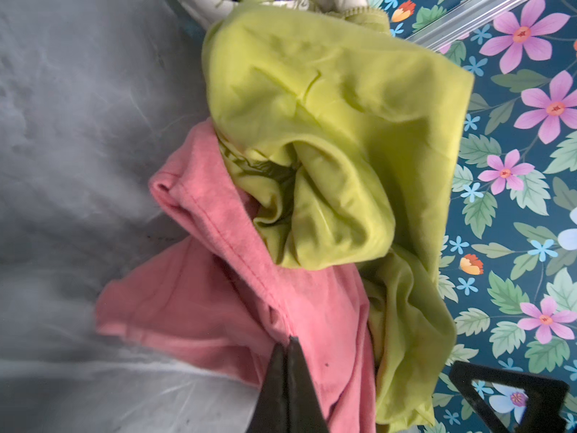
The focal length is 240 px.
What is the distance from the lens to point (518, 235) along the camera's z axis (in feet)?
1.35

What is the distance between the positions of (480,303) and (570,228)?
17.5 cm

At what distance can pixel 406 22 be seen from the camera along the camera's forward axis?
0.40 metres

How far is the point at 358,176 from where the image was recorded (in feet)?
0.35

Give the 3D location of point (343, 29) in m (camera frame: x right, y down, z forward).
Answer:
(0.024, -0.076, 0.106)

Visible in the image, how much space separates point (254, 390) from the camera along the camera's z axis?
0.501 ft

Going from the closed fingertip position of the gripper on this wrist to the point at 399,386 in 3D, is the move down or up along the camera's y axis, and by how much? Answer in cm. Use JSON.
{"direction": "down", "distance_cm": 7.3}

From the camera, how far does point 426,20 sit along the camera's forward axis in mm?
410

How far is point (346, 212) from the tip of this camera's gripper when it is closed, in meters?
0.06

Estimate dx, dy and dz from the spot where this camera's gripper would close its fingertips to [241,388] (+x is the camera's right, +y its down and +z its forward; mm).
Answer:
(-28, 46, 52)

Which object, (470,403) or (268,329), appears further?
(470,403)

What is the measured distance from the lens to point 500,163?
1.361ft

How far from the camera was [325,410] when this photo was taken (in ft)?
0.22

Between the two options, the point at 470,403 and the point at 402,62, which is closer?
the point at 402,62

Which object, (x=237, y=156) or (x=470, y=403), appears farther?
(x=470, y=403)

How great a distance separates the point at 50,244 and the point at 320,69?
13.1 cm

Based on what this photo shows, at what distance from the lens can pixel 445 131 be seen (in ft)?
0.40

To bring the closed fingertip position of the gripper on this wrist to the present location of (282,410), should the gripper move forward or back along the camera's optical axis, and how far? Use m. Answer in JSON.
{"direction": "back", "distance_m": 0.031}

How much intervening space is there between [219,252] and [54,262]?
62 mm

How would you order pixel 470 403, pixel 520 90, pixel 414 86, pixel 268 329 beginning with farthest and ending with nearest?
1. pixel 520 90
2. pixel 470 403
3. pixel 414 86
4. pixel 268 329

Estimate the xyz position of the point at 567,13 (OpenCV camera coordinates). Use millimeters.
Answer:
(417, -282, 363)

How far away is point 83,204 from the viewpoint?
10.5 cm

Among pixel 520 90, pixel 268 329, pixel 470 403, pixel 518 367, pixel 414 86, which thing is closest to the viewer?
pixel 268 329

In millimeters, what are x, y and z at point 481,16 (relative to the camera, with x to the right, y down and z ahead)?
(316, -306, 397)

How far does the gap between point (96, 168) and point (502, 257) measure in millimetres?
573

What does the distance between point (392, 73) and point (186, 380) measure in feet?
0.56

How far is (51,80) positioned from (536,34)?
0.60 m
